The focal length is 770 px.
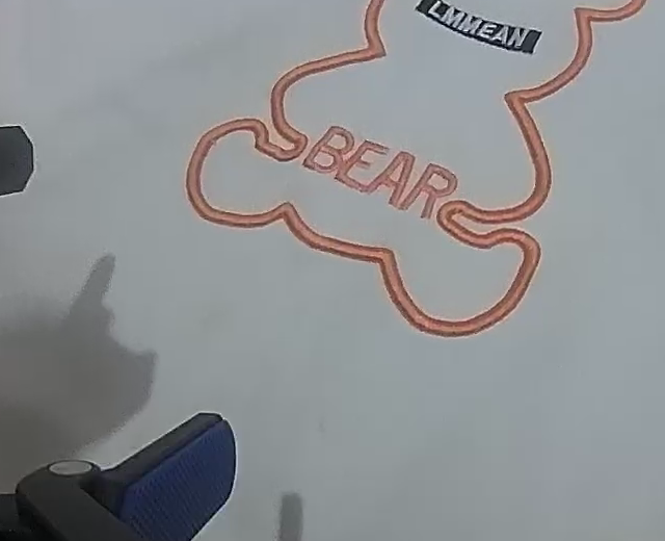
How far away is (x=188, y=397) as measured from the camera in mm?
225

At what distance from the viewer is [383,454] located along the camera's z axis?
0.203m

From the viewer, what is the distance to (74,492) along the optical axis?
91 mm

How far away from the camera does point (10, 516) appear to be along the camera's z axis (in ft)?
0.298

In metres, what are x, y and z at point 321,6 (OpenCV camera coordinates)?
(-0.006, -0.098, 0.279)

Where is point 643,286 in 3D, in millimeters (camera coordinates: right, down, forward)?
(86, 4, 202)

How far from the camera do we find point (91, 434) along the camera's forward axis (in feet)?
0.751

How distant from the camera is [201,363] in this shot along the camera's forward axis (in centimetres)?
22.8

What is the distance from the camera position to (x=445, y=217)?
0.747ft

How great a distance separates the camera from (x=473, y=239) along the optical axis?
222mm

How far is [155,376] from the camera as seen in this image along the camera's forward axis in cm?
23.1
